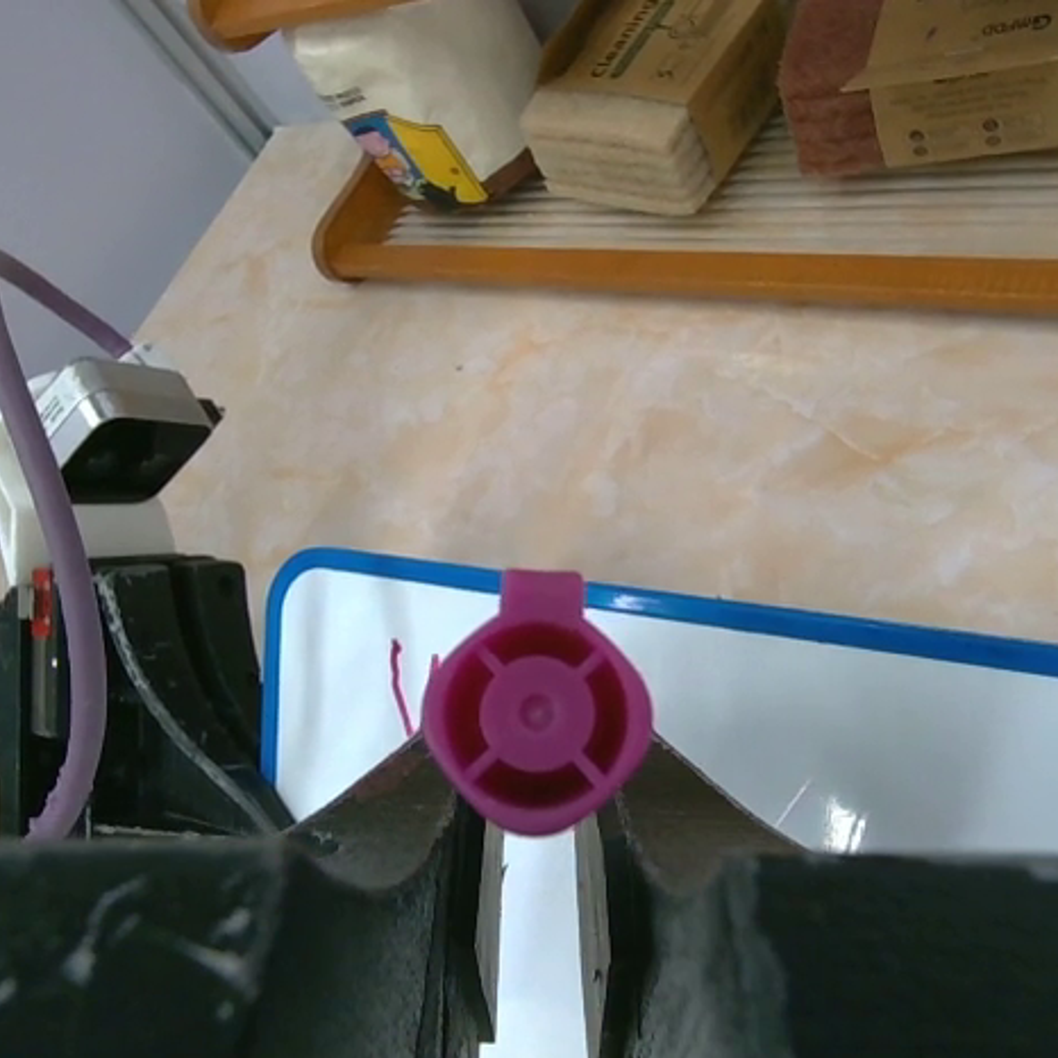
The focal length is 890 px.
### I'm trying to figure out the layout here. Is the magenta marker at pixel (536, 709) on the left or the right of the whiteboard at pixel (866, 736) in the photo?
left

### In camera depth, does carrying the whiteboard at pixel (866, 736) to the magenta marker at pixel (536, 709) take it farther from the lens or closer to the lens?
closer

